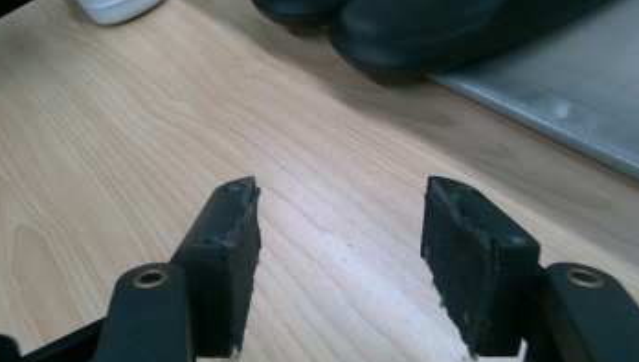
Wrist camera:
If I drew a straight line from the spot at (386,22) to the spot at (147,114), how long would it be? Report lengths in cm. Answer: about 17.5 cm
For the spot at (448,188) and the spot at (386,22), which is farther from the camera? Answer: the spot at (386,22)
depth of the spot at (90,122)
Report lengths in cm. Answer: about 29.1 cm
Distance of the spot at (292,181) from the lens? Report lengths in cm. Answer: about 22.4 cm
